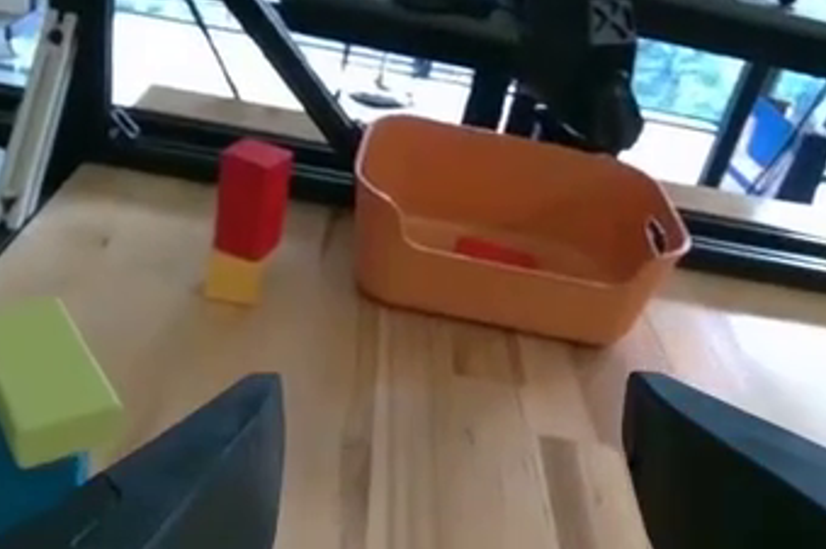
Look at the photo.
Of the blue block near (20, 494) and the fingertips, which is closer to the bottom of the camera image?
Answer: the blue block near (20, 494)
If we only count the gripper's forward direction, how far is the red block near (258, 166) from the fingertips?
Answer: 32.4 cm
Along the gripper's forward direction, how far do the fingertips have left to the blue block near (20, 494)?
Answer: 11.4 cm
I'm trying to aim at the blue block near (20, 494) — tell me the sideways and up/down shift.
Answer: left 12.9 cm, down 10.0 cm
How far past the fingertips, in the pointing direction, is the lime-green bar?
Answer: 10.3 cm
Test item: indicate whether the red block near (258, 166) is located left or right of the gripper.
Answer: left
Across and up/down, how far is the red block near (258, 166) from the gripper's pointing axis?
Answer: left 8.3 cm, down 4.3 cm
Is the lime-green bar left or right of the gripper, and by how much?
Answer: left 10.6 cm
